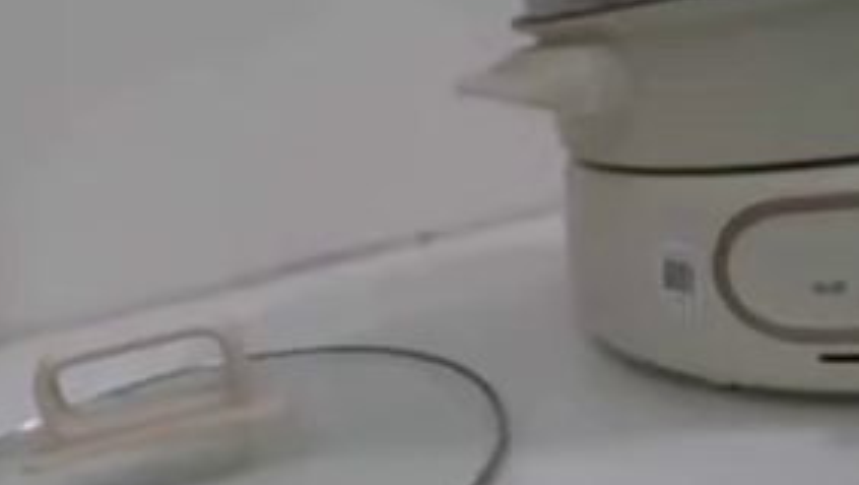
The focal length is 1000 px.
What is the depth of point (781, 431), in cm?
35.3
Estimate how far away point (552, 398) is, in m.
0.428
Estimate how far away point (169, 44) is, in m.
0.714
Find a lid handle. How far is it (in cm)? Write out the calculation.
Position in the image: (83, 428)
Edge pixels: (42, 412), (250, 368)
Size in the image = √((250 - 42)² + (412 - 368)²) = 213 px
Real size ≈ 9.1 cm
Distance = focal length × real size / size in the image = 1000 × 9.1 / 213 = 42.7 cm
